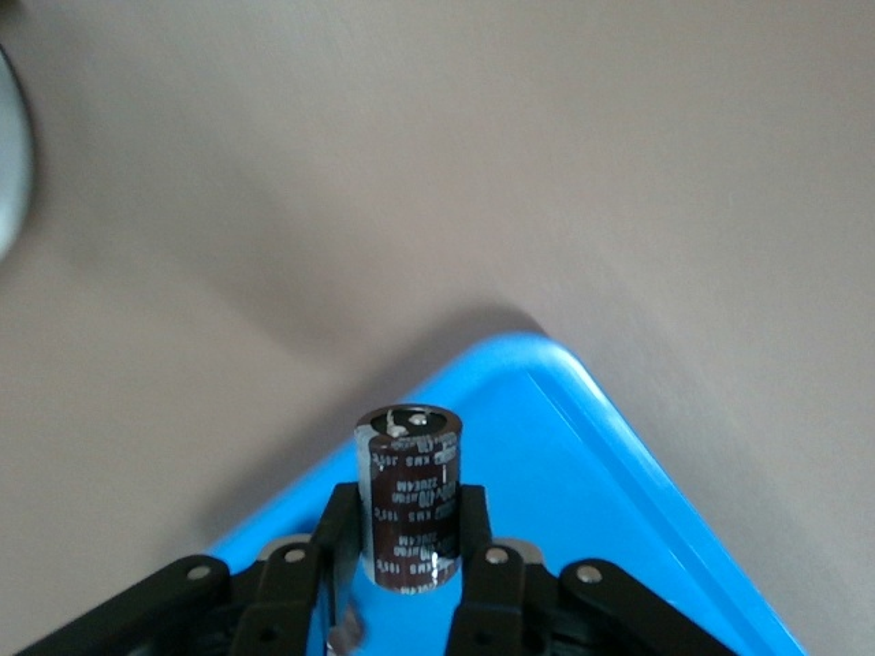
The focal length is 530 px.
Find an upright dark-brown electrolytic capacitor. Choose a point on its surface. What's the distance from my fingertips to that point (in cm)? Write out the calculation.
Where the fingertips would meet: pixel (408, 534), depth ≈ 16.4 cm
Upright dark-brown electrolytic capacitor: pixel (408, 479), depth ≈ 13.7 cm
Forward = object depth − fingertip depth = 13.7 − 16.4 = -2.7 cm
Right of the fingertips ≈ 0.2 cm
Down from the fingertips ≈ -2.5 cm
Straight-line distance = √(forward² + right² + down²) = √((-2.7)² + 0.2² + (-2.5)²) = 3.7 cm
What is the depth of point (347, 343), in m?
0.265
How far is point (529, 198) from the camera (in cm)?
24.9
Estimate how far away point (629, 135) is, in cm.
24.2
